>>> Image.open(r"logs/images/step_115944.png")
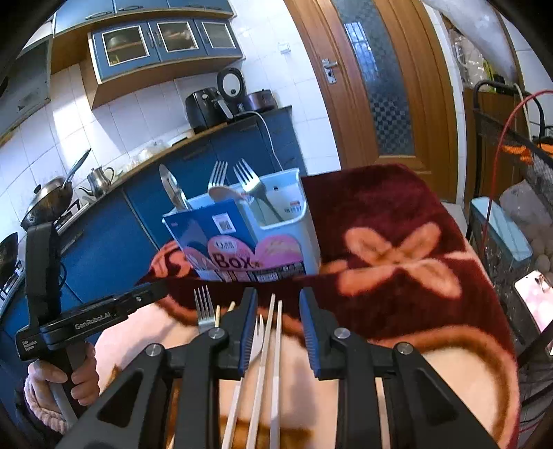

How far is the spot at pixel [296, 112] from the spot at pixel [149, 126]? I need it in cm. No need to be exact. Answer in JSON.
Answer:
{"estimate_cm": 103}
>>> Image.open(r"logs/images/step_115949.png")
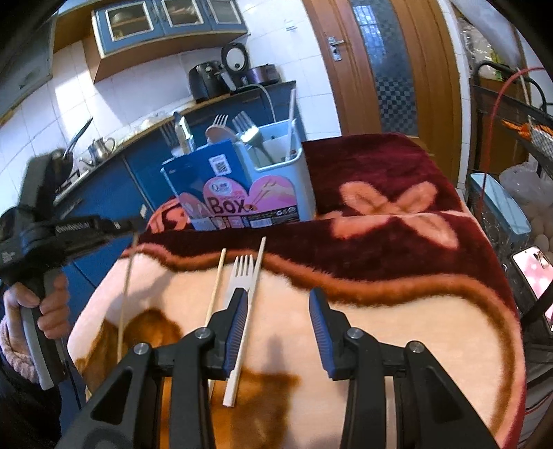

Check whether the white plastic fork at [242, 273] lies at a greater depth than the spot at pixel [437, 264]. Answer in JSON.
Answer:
{"estimate": true}
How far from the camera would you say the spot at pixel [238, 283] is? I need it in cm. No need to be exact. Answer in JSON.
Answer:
{"estimate_cm": 20}
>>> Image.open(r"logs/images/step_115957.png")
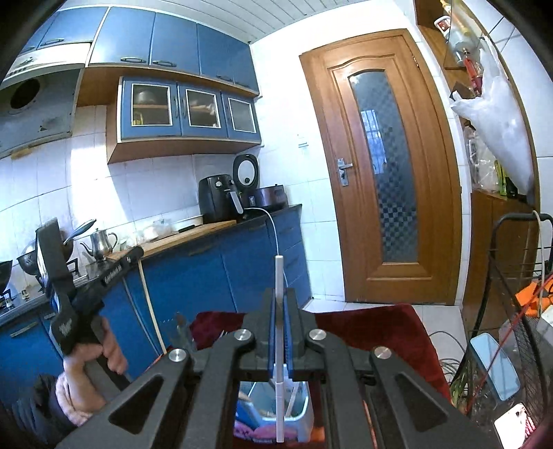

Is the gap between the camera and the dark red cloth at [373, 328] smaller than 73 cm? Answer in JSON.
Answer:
{"estimate": true}
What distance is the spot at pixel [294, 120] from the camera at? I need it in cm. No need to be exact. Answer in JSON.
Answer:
{"estimate_cm": 137}
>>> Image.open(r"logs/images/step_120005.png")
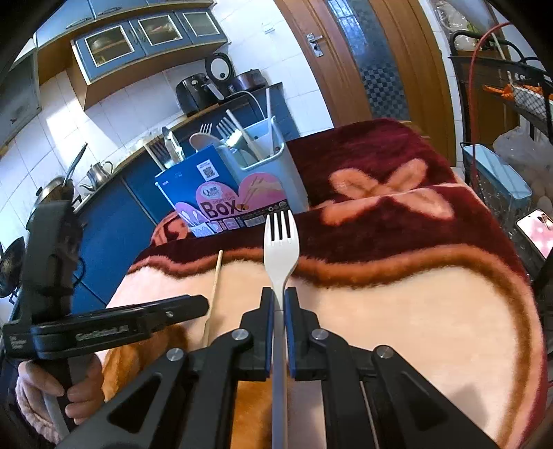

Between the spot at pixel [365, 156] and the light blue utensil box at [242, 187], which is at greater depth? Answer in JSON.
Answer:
{"estimate": "spot at pixel [365, 156]"}
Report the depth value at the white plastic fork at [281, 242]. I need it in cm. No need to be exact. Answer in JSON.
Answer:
{"estimate_cm": 16}
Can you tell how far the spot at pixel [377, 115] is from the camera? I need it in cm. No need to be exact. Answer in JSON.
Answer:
{"estimate_cm": 111}
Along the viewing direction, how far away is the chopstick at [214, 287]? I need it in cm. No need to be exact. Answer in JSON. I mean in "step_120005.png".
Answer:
{"estimate_cm": 21}
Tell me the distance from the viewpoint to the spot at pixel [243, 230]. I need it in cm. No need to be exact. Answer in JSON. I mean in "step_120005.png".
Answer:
{"estimate_cm": 27}
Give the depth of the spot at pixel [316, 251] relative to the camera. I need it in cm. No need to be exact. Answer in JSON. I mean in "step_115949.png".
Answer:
{"estimate_cm": 21}
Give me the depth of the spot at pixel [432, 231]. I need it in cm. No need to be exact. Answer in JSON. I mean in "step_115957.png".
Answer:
{"estimate_cm": 106}
